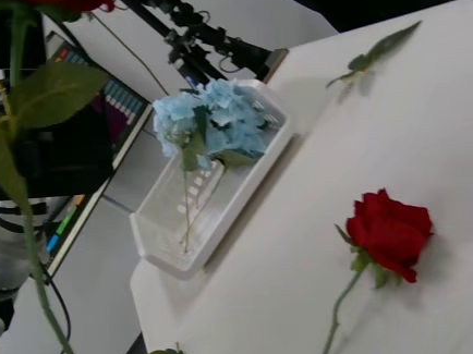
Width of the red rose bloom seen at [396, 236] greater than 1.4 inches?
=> yes
